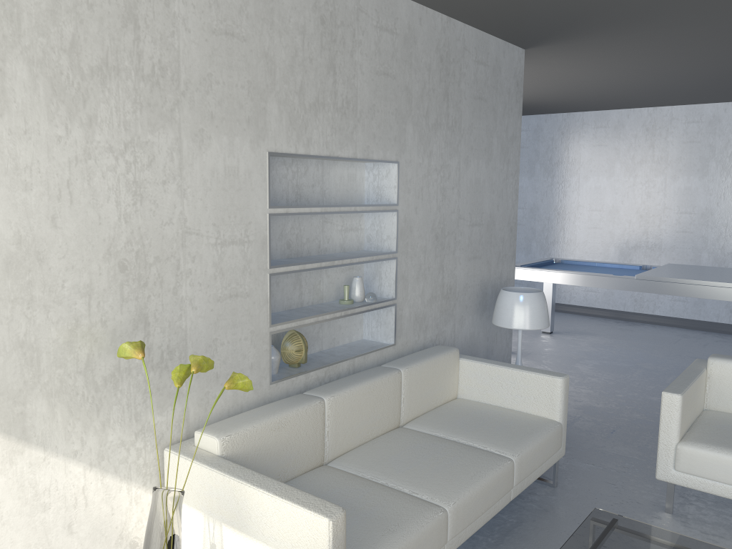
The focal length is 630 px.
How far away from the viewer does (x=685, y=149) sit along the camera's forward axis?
706 centimetres

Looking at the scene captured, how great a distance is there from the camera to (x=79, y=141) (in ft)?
6.48

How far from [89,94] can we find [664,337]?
6.38 meters

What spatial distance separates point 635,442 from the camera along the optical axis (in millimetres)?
3900

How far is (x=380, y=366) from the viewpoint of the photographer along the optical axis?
3.18 metres

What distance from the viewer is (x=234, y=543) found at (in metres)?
2.08

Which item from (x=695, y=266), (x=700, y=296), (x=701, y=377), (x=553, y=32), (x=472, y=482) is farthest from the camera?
(x=695, y=266)

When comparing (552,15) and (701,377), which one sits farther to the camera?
(552,15)

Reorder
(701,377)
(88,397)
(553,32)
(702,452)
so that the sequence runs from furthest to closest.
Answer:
(553,32)
(701,377)
(702,452)
(88,397)

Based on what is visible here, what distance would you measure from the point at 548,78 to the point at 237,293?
4.02 m

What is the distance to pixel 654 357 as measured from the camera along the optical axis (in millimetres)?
5931

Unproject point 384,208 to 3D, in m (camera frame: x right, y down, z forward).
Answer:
(0.10, -0.34, 3.27)

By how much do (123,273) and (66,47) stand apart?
72cm

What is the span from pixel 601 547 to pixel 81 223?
2.19 metres

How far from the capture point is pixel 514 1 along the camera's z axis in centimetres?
329

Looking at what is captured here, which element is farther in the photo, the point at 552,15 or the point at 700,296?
the point at 700,296

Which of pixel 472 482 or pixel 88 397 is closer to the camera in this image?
pixel 88 397

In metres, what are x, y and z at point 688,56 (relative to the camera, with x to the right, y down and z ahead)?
(2.31, -1.56, 4.53)

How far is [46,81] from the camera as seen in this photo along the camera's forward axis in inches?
74.0

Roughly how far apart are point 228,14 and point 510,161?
250 centimetres

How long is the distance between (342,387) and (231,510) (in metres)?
0.84

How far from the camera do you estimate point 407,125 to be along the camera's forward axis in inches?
132

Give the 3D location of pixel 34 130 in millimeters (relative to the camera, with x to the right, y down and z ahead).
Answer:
(-974, -423, 1864)
